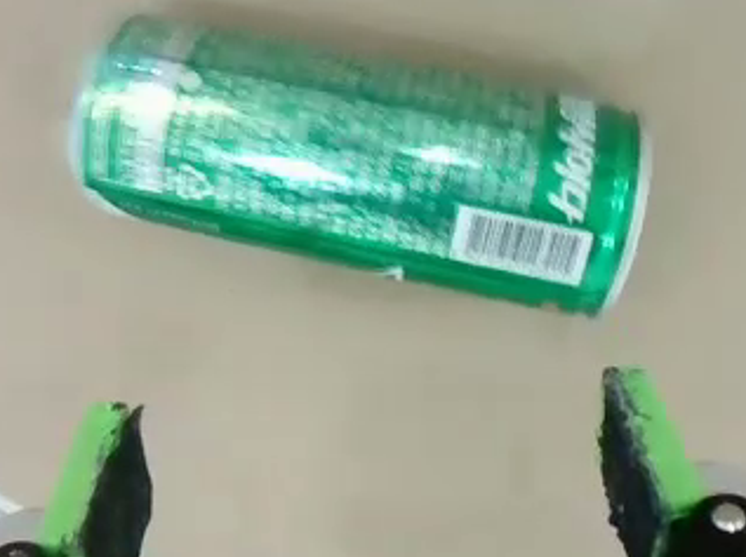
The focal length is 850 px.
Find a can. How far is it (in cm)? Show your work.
Pixel: (363, 165)
Edge pixels: (78, 97), (640, 215)
Size in pixels = sqrt((640 - 78)^2 + (215 - 97)^2) = 574 px
True size ≈ 13.1 cm
Depth = focal length * true size / size in pixels = 850 * 13.1 / 574 = 19.4 cm
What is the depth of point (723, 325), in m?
0.24
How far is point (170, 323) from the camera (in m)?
0.27
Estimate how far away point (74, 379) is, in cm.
28.2
